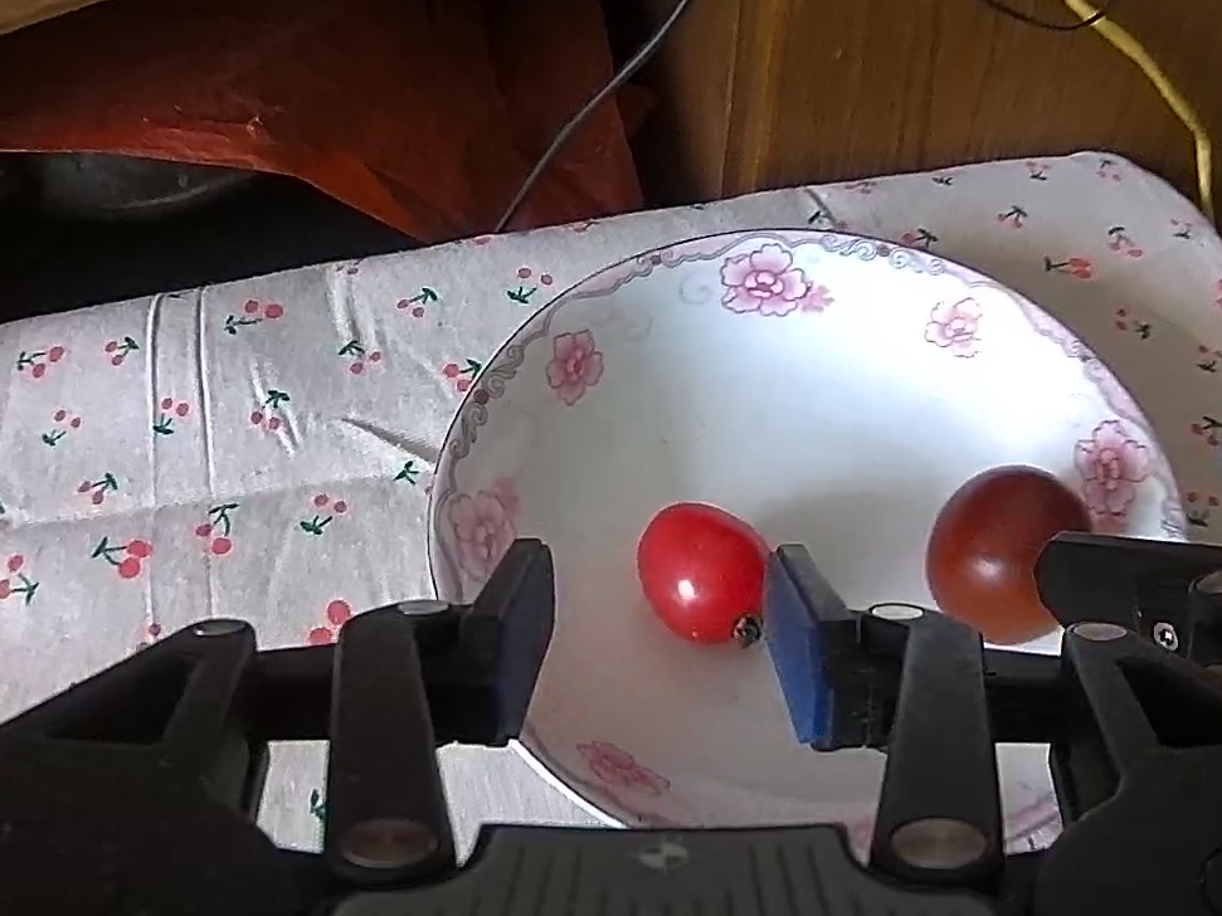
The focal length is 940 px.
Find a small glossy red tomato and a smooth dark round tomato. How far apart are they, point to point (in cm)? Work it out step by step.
Small glossy red tomato: pixel (700, 560), depth ≈ 20.0 cm
Smooth dark round tomato: pixel (986, 542), depth ≈ 19.6 cm
Offset in the image plane ≈ 6.4 cm
Depth offset = 20.0 - 19.6 = 0.4 cm
Total distance = √(offset in the image plane² + depth offset²) = √(6.4² + 0.4²) = 6.4 cm
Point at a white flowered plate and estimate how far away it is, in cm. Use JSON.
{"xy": [804, 384], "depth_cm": 26.8}
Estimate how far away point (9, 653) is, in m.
0.20
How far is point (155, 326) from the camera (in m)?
0.27
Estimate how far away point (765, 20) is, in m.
0.29
